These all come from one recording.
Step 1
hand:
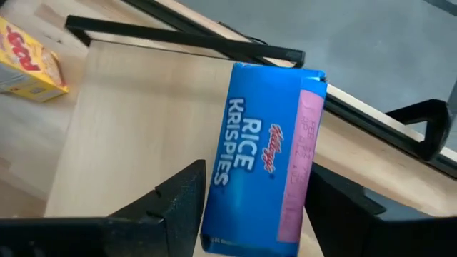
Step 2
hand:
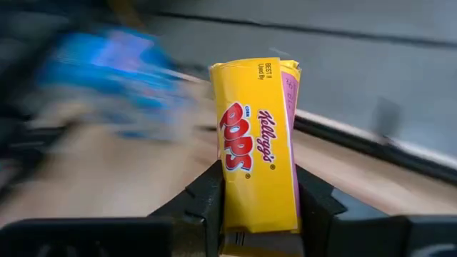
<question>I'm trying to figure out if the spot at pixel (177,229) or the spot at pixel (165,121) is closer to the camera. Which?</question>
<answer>spot at pixel (177,229)</answer>
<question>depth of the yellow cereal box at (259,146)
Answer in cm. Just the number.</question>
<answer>8</answer>
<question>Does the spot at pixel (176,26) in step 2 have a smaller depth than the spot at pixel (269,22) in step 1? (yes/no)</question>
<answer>no</answer>
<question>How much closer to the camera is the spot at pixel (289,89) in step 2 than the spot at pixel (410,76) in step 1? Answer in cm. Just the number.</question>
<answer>123</answer>
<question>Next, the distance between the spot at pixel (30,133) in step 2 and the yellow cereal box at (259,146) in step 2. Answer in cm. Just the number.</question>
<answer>75</answer>
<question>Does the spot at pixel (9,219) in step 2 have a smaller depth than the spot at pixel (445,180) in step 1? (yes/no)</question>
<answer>no</answer>
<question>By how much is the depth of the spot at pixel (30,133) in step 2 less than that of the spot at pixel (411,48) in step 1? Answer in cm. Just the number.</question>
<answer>75</answer>
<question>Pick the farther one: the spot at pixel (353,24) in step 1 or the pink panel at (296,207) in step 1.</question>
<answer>spot at pixel (353,24) in step 1</answer>
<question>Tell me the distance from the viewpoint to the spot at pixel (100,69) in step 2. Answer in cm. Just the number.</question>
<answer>22</answer>
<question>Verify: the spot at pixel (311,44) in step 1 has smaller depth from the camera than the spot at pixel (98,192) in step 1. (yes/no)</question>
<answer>no</answer>
